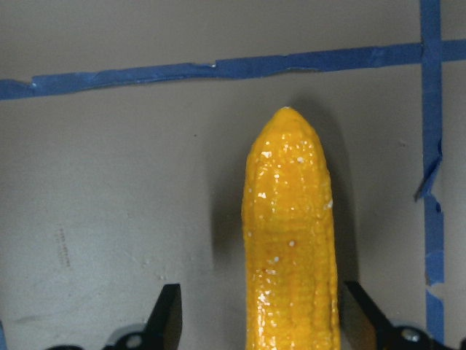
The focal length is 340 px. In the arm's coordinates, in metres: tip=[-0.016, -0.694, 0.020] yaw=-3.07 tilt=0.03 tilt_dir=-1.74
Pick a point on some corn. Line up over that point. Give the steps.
Corn: at (287, 198)
Going straight down, the gripper lands at: (260, 299)
Offset right in the image ≈ 0.010 m
Offset up in the image ≈ 0.051 m
Image right, in the arm's axes = (cos(yaw), sin(yaw)) = (cos(-3.07), sin(-3.07)) = (-0.997, -0.072)
Image up, in the arm's axes = (-sin(yaw), cos(yaw)) = (0.072, -0.997)
Move = offset right × image right + offset up × image up = 0.010 × (-0.997, -0.072) + 0.051 × (0.072, -0.997) = (-0.006, -0.052) m
Target = tip + move = (-0.016, -0.694) + (-0.006, -0.052) = (-0.022, -0.746) m
Length of the move = √((-0.006)² + (-0.052)²) = 0.052 m
Lined up to begin with (within 0.02 m)? 0.052 ≥ 0.02, so no
